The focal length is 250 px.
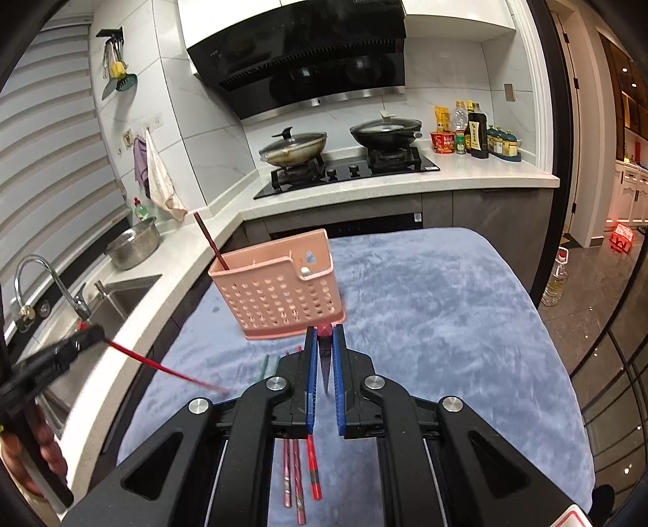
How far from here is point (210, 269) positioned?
369 mm

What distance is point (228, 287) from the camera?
0.368 meters

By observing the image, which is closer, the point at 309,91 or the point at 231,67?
the point at 231,67

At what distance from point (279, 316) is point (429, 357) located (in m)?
0.241

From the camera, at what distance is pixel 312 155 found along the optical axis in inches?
40.54

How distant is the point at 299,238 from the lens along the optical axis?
394 millimetres

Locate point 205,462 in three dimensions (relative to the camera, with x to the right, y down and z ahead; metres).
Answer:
(-0.030, 0.047, 0.043)

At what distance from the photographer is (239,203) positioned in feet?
3.322

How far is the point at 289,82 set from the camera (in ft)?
3.147

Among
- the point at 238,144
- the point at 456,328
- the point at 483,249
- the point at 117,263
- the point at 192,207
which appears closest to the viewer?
the point at 456,328

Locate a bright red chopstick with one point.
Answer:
(162, 367)

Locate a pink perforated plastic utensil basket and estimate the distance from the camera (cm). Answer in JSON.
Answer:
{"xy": [280, 299], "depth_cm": 37.9}

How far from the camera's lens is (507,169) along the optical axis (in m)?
0.766

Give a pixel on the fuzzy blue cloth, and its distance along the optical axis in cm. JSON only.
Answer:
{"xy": [445, 324], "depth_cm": 34.9}

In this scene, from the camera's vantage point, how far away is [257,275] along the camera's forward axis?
0.352 m

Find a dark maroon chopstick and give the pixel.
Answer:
(325,364)

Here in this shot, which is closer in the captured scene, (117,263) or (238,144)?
(117,263)

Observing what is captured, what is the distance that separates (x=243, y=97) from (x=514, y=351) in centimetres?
142.3

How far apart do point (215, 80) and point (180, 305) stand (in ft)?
3.292

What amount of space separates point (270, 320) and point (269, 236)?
643 mm

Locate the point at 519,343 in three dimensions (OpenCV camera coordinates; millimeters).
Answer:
(283, 103, 274)
